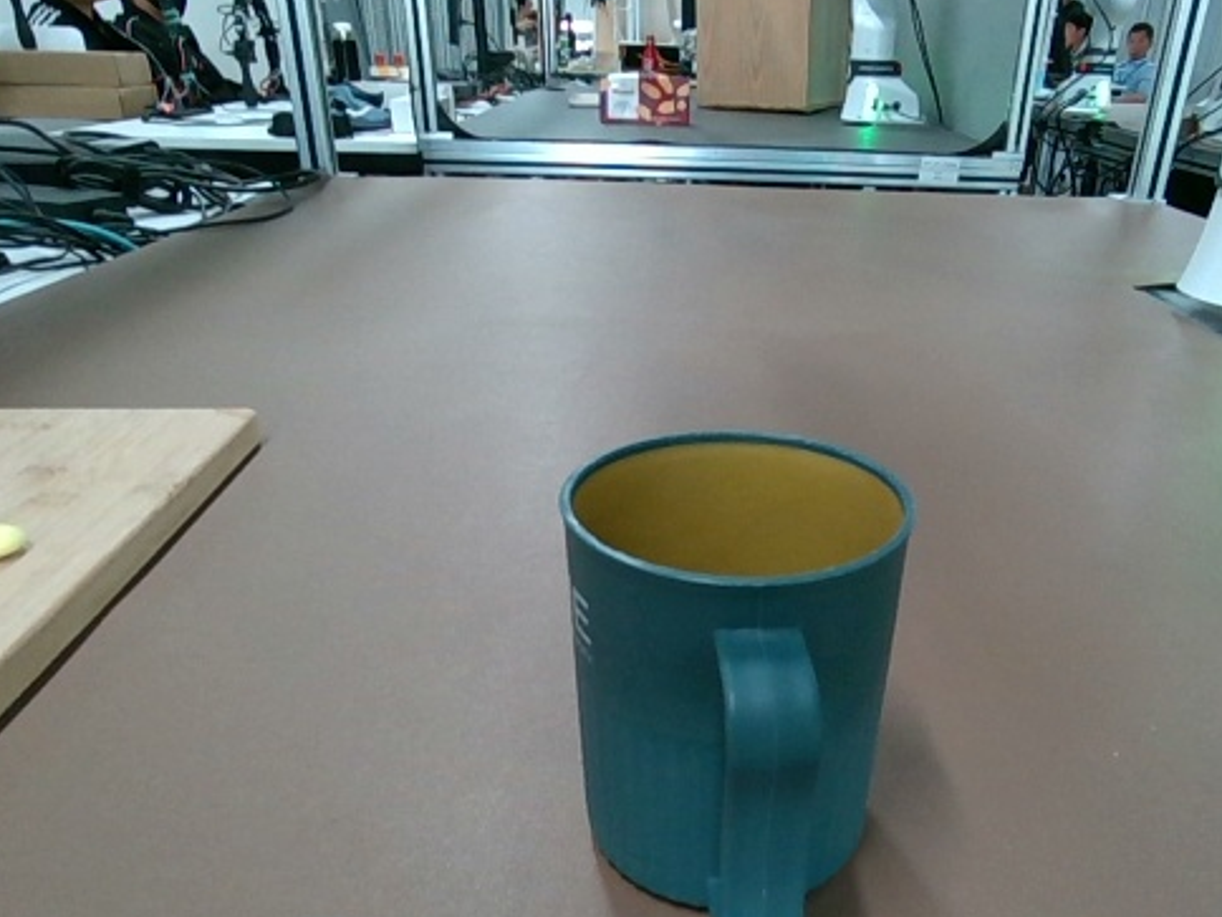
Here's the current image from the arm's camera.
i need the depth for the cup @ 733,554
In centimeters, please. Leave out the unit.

26.5

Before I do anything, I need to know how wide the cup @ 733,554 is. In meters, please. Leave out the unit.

0.072

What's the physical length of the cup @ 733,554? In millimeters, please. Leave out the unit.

119

